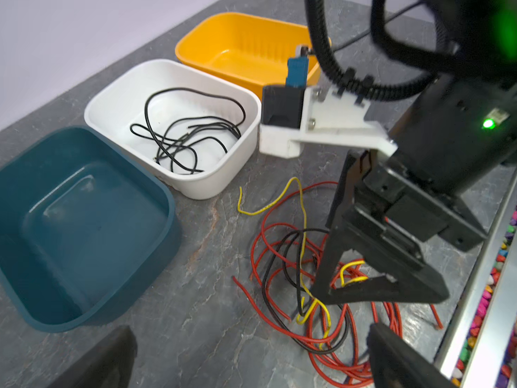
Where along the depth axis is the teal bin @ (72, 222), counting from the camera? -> About 12.8in
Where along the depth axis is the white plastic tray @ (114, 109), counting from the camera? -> About 14.9in
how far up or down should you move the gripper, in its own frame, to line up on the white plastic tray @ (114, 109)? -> Up by 1.8in
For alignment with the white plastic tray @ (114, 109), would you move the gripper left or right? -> Left
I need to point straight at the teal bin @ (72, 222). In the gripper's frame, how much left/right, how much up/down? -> Left by 9.3in, down by 3.1in
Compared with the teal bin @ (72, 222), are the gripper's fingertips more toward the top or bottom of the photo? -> Bottom
